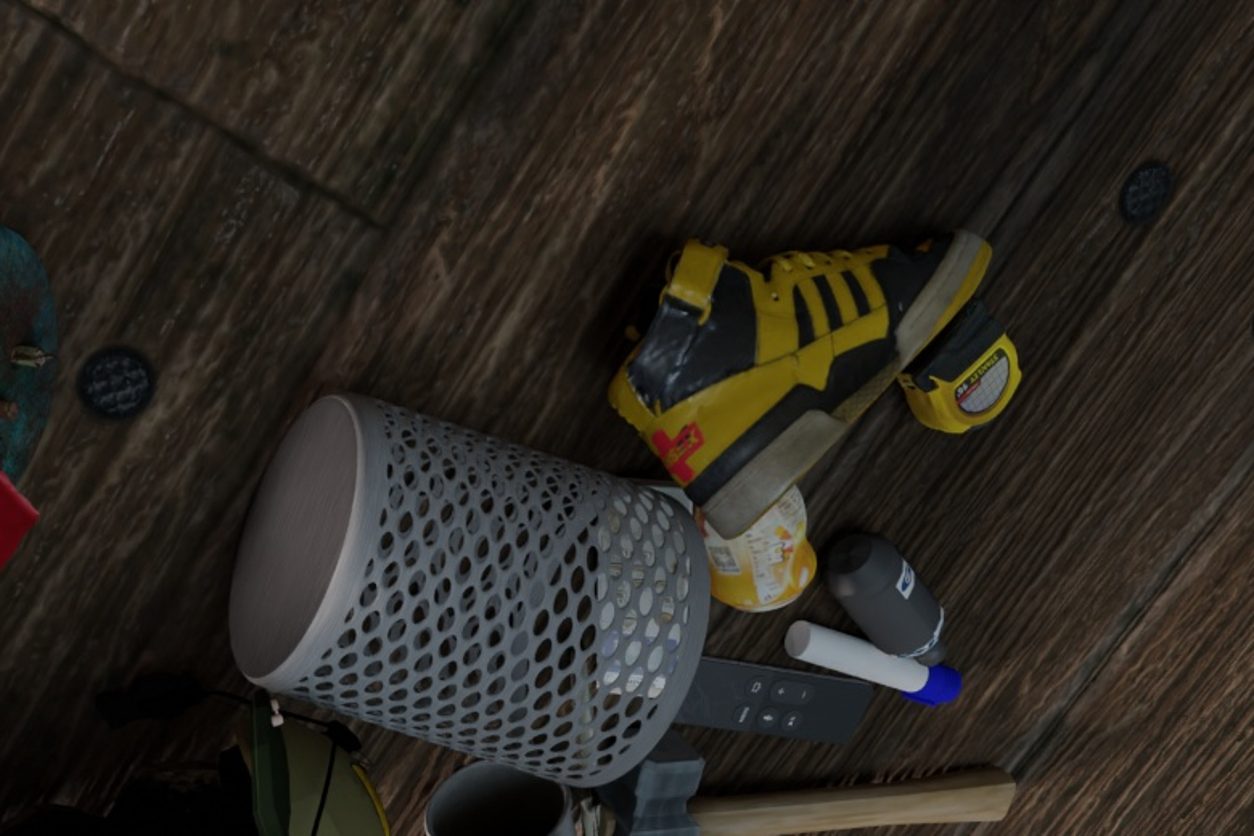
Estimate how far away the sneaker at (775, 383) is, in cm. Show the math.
Edges: (979, 237), (704, 521)
Real size across the view ≈ 20.1 cm
Size in pixels = √((979 − 704)² + (521 − 237)²) = 395 px
Focal length ≈ 1480 px
Depth = focal length × real size / size in pixels = 1480 × 20.1 / 395 = 75.3 cm
